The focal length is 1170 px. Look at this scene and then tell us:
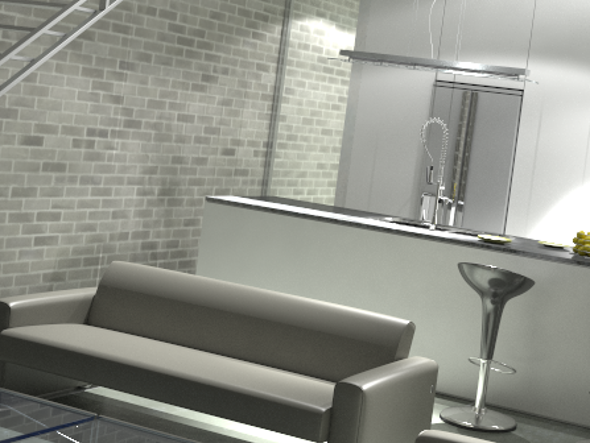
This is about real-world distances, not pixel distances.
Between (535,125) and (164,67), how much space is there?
2.95 metres

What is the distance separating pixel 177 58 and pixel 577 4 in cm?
320

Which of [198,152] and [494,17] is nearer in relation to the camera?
[494,17]

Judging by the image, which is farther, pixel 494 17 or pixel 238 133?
pixel 238 133

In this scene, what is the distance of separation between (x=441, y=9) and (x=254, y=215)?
101 inches

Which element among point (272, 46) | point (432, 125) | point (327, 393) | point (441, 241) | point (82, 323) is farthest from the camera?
point (272, 46)

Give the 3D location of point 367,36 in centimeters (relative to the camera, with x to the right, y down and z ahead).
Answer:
(60, -153, 962)

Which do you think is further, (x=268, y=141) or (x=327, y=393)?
(x=268, y=141)

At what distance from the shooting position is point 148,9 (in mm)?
9054

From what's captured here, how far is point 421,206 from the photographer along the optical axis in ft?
30.7

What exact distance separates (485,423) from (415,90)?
3.61 m

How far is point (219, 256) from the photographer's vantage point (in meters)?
8.11

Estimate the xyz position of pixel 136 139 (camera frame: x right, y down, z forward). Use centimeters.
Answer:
(-121, -64, 920)

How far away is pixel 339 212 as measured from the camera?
813cm

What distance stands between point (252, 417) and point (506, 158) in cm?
444

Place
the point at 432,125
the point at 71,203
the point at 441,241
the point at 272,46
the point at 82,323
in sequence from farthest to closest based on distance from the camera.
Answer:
the point at 272,46 > the point at 432,125 > the point at 71,203 > the point at 441,241 > the point at 82,323

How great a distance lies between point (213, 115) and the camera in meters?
10.0

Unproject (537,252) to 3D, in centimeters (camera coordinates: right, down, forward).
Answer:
(147, 19, 702)

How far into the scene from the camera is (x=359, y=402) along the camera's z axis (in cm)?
498

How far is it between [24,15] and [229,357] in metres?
3.26

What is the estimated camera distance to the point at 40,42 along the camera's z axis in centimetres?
812

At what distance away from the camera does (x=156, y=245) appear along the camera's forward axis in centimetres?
965

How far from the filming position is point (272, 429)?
202 inches
